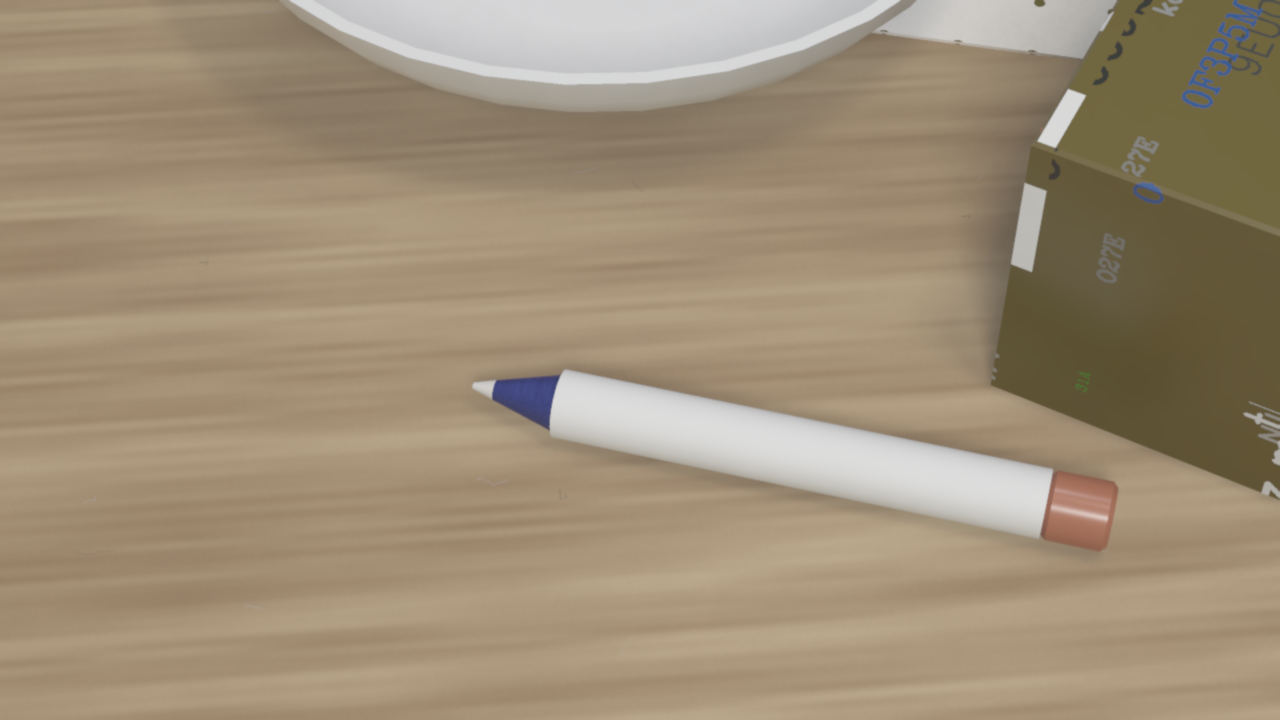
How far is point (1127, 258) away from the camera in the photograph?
0.449 meters

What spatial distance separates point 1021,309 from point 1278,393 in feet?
0.166

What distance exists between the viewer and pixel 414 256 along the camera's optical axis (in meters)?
0.519

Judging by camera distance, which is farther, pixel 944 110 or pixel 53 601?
pixel 944 110

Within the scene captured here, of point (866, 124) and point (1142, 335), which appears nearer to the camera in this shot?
point (1142, 335)

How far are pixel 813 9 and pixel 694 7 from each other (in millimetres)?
27

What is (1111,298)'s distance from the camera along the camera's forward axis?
0.458 metres

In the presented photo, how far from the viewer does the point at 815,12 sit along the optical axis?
54.8cm

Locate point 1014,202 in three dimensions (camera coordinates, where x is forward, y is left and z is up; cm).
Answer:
(52.7, -8.0, 3.4)

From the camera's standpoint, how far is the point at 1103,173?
43.6 centimetres

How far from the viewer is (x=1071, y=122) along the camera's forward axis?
44.2 centimetres

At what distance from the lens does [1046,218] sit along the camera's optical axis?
45.1 cm

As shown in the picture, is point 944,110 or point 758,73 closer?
point 758,73

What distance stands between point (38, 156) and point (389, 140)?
7.6 cm

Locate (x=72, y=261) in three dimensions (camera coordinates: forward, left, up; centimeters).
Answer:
(51.8, 11.9, 2.1)

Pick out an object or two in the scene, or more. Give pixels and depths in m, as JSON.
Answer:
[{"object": "marker", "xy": [816, 456], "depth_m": 0.470}]

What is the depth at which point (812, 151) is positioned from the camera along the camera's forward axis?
0.536 metres

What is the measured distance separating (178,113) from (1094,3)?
0.207 metres
